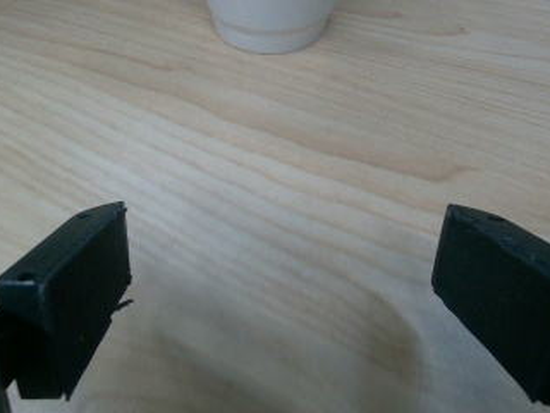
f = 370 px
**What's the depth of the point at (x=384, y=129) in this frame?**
~16.0 centimetres

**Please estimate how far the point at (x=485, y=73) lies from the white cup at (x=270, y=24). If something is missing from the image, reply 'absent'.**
~10.5 centimetres

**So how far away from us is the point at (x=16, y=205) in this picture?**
~12.8 centimetres

